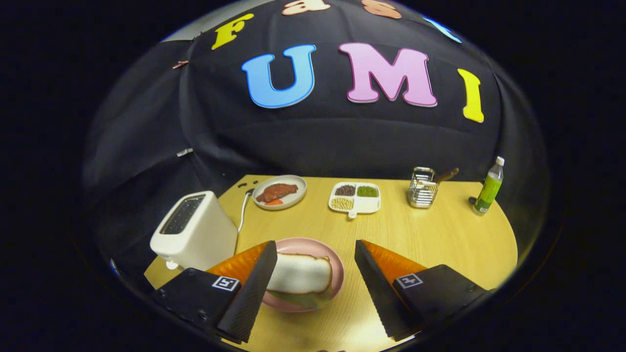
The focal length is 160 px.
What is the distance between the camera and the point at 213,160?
2.560 ft

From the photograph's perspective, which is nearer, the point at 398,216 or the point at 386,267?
the point at 386,267

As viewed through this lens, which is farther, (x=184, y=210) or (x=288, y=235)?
(x=288, y=235)

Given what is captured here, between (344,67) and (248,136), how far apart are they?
530mm

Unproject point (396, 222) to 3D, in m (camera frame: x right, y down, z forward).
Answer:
(0.199, 0.117, 0.361)

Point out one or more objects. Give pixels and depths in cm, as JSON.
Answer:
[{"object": "pink plate", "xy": [337, 267], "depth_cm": 26.7}, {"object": "worktop", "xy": [431, 234], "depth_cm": 29.7}, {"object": "bread slice", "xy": [300, 274], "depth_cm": 23.9}, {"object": "leafy greens", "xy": [303, 298], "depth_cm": 20.0}, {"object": "toaster", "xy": [193, 230], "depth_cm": 20.1}]

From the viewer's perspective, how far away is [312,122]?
56.1 centimetres

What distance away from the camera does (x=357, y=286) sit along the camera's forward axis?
0.233 m

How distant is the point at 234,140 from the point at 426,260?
902 millimetres

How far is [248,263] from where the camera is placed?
0.099 meters

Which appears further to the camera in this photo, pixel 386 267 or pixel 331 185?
pixel 331 185

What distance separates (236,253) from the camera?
33.1 centimetres

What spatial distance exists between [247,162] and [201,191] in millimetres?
398

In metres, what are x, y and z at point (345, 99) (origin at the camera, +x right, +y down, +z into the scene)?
(0.096, -0.331, 0.478)

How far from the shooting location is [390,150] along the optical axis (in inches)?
21.67

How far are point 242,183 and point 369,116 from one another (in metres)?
0.633

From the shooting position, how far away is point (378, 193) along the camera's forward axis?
0.455 metres

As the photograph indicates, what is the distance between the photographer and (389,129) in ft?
1.658
